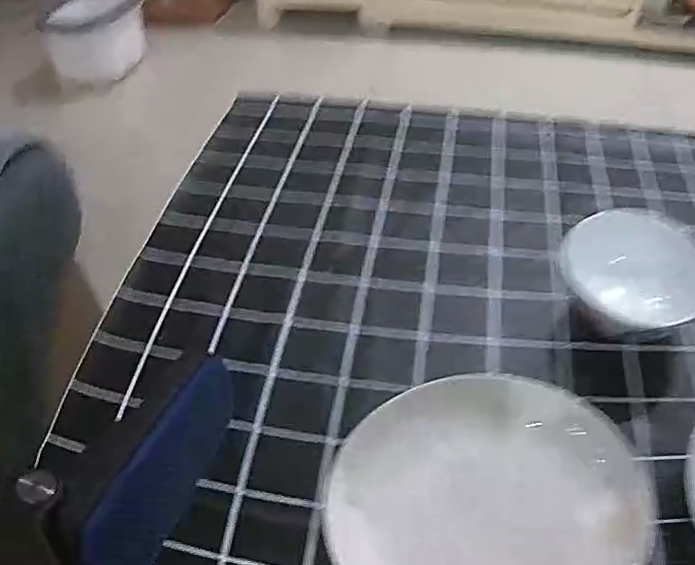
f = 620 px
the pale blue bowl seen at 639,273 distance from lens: 439 mm.
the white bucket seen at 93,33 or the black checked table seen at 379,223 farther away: The white bucket.
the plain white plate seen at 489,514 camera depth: 342 mm.
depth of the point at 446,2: 1612 mm.
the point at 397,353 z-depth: 437 mm.
